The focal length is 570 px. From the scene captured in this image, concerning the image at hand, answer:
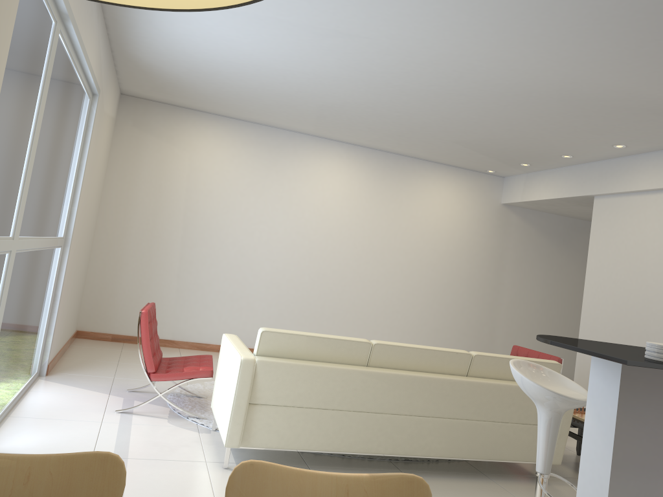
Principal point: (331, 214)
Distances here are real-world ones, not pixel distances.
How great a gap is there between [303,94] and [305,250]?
260cm

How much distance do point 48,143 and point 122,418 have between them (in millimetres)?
2123

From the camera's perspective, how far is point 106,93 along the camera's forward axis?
5997 millimetres

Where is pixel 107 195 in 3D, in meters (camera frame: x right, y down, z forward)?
(-2.89, -0.24, 7.41)

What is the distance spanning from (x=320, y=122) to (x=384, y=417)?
4.40 metres

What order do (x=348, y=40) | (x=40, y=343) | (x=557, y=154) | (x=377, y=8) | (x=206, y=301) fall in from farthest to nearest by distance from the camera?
(x=206, y=301)
(x=557, y=154)
(x=40, y=343)
(x=348, y=40)
(x=377, y=8)

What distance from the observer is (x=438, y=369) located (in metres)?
4.08

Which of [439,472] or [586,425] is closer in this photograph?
[586,425]

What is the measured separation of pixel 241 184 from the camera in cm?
793

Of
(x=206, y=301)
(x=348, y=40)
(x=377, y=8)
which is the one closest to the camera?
(x=377, y=8)

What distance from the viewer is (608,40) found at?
3927 millimetres

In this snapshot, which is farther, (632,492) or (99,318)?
(99,318)

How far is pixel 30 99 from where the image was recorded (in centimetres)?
321

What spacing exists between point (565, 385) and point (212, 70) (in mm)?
4448

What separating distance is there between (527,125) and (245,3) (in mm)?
5959

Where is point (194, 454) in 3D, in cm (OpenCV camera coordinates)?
(-92, 161, 385)

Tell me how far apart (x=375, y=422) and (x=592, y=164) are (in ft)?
16.6

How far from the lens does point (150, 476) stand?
339cm

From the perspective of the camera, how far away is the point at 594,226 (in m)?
7.26

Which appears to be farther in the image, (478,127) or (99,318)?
(99,318)

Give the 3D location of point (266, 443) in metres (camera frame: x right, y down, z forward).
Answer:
(-0.42, 1.49, 3.72)

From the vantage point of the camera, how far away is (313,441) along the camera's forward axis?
3808 millimetres

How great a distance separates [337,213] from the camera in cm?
833
